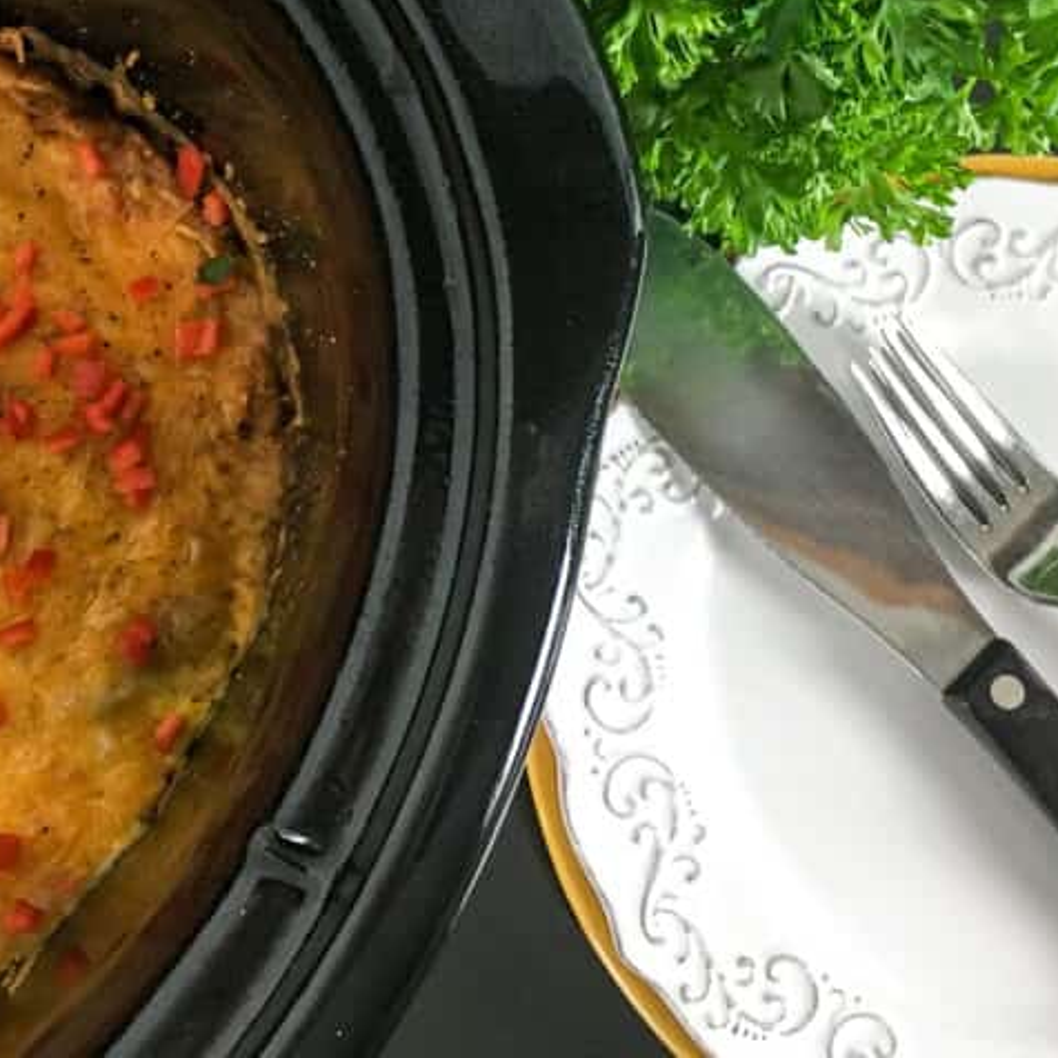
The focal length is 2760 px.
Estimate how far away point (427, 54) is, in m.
0.458
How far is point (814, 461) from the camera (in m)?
0.587
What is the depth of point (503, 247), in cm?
45.3
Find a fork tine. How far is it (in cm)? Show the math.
Pixel: (932, 434)
Edges: (874, 341), (987, 523)
Span in pixels = sqrt((987 - 874)**2 + (523 - 341)**2) = 214 px
True span ~ 4.6 cm
Depth = focal length * true span / span in pixels = 2760 * 4.6 / 214 = 59.3 cm
